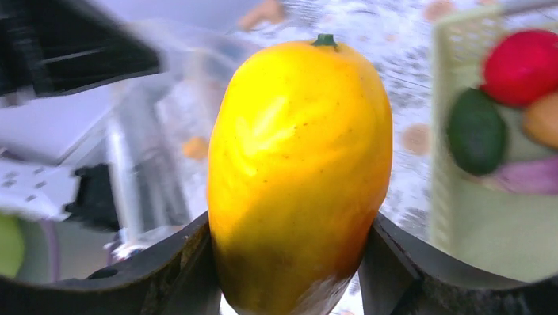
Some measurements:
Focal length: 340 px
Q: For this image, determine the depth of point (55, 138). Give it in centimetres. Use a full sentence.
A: The distance between the lens and point (55, 138) is 76.7 centimetres.
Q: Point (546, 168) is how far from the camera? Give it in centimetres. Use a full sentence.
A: Relative to the camera, point (546, 168) sits at a depth of 29.5 centimetres.
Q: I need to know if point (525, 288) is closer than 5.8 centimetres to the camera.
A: Yep
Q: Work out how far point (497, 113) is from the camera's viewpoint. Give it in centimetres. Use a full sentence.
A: The estimated depth of point (497, 113) from the camera is 31.6 centimetres.
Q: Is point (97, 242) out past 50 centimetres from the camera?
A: Yep
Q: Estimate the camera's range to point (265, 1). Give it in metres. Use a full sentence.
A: The depth of point (265, 1) is 0.602 metres.
